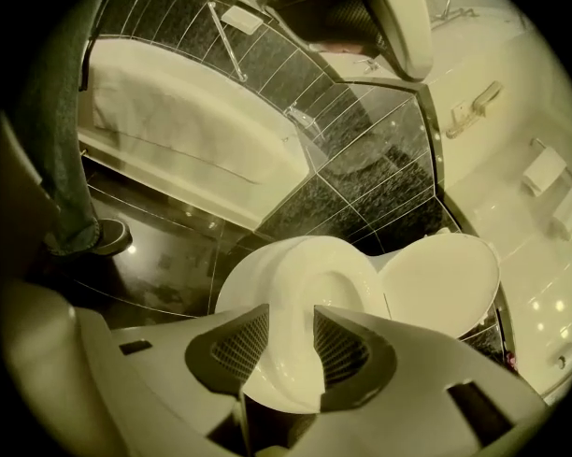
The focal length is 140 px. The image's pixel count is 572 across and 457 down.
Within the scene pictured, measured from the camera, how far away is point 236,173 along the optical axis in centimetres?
47.3

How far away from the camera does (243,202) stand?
581 millimetres

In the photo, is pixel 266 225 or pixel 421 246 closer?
pixel 421 246

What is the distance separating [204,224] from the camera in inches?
21.42

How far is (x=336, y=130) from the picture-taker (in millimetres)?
468

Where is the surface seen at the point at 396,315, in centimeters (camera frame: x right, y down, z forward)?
(35.6, 27.9, 33.4)

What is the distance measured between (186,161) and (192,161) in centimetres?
2.2

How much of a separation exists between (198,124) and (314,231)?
2.168 ft

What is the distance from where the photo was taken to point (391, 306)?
0.355 meters

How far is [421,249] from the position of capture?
0.371 metres

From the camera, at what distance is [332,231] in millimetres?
746

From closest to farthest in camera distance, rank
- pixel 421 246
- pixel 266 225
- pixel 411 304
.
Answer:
pixel 411 304
pixel 421 246
pixel 266 225

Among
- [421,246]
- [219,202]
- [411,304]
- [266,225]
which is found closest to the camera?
[411,304]

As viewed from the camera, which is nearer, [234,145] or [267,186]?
[234,145]

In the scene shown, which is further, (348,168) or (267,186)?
(267,186)

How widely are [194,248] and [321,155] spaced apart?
58.4 centimetres

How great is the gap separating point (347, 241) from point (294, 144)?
654 mm

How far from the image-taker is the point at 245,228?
2.235 feet

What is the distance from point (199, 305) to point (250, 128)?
59.7cm

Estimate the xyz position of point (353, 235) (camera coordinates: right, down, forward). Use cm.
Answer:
(40.8, 3.8, 79.4)

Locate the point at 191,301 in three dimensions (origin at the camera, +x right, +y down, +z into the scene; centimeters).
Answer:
(-32.0, 24.0, 39.0)

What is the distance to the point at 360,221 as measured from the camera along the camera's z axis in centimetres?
69.1

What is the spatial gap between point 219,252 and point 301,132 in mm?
797
